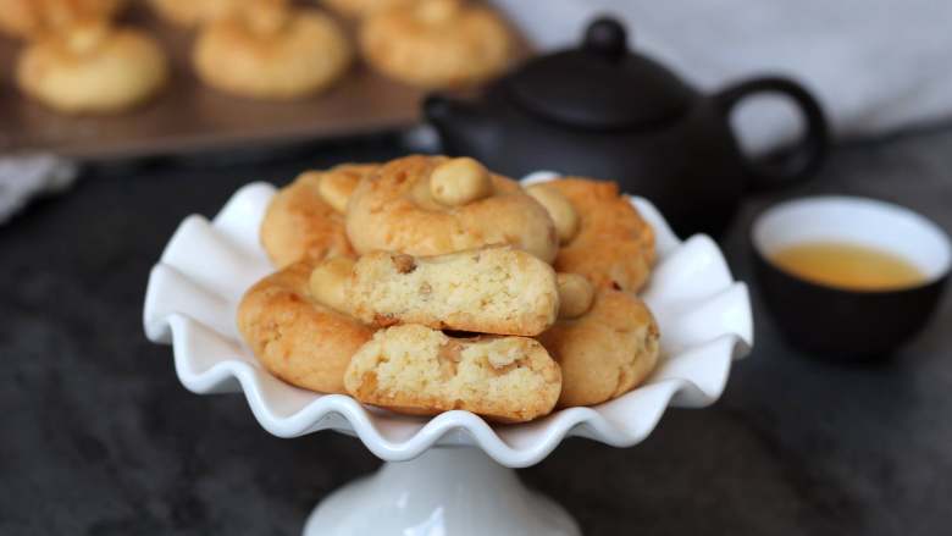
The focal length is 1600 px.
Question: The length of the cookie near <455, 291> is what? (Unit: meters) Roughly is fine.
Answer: Approx. 0.05 meters

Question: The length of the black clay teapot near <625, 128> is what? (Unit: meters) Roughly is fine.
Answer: Approx. 0.14 meters

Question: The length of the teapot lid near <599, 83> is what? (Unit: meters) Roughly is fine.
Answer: Approx. 0.06 meters

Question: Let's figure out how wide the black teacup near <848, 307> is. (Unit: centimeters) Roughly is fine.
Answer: Approx. 6 centimeters

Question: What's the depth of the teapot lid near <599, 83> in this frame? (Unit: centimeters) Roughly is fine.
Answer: Approx. 55 centimeters

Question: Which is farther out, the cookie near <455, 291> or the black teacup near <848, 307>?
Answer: The black teacup

